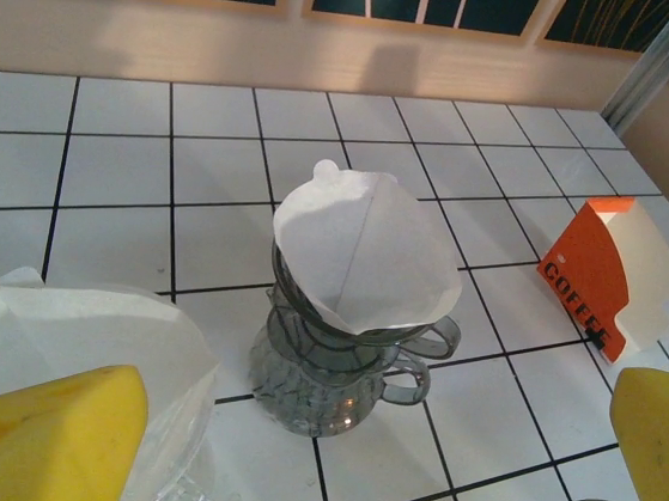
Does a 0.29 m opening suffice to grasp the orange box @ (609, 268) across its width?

Yep.

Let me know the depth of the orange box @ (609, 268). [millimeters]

441 mm.

